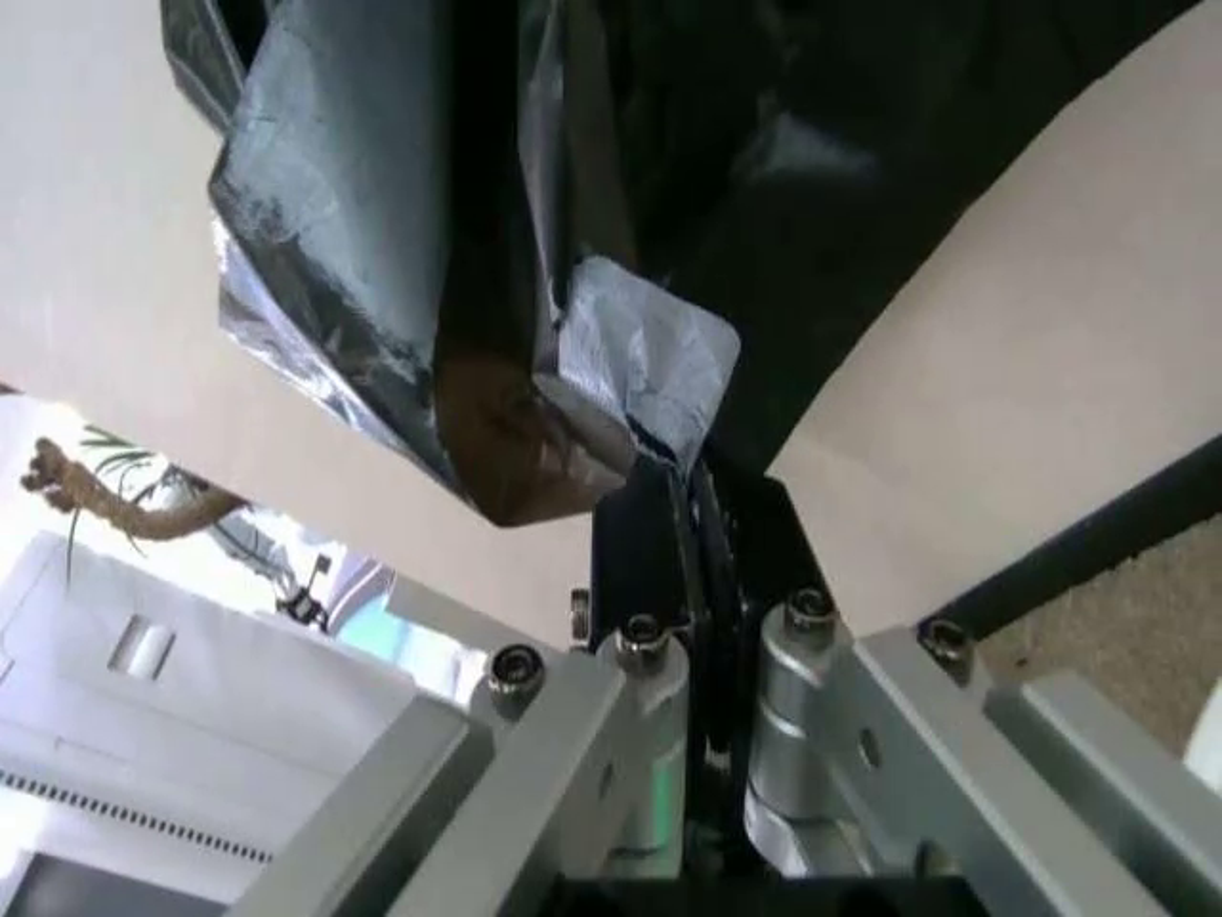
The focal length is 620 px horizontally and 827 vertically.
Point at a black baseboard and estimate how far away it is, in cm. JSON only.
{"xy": [1180, 495], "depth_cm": 44.3}
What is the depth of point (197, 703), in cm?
105.8
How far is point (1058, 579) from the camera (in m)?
0.514
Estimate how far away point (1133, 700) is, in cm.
45.6
